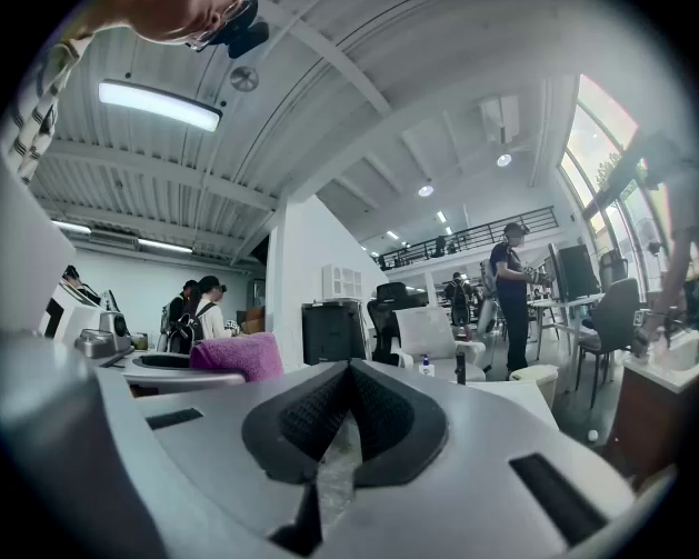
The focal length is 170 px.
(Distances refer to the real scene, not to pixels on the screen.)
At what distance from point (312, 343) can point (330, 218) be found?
3039 millimetres

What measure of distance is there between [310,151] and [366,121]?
0.74 meters

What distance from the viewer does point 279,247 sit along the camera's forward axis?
5.993 feet

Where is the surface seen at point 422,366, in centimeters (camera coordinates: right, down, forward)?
(37.1, 44.0, 75.9)

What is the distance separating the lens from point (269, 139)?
4.377 feet

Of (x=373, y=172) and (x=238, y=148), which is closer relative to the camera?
(x=238, y=148)

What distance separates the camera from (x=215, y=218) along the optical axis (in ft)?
7.87

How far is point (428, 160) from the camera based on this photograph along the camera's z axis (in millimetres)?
4752

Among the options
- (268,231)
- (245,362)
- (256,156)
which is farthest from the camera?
(268,231)

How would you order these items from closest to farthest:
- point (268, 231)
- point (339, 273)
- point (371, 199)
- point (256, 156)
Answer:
point (256, 156)
point (268, 231)
point (339, 273)
point (371, 199)

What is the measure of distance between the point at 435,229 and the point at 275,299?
23.395ft

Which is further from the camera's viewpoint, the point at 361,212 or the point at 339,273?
the point at 361,212

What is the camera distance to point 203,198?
74.03 inches

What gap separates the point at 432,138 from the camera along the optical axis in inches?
153.78

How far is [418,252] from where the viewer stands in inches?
253.21

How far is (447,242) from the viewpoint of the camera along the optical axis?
19.184 feet

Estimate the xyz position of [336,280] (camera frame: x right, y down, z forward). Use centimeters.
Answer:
(-25.9, 2.2, 324.7)

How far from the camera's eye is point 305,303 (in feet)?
5.97

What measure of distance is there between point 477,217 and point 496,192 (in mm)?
1168

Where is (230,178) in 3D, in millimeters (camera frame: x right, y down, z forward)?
(-1540, -1307, 1706)

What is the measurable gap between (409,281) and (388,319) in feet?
17.31

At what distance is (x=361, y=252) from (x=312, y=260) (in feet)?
5.76

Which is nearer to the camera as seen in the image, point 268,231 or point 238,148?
point 238,148
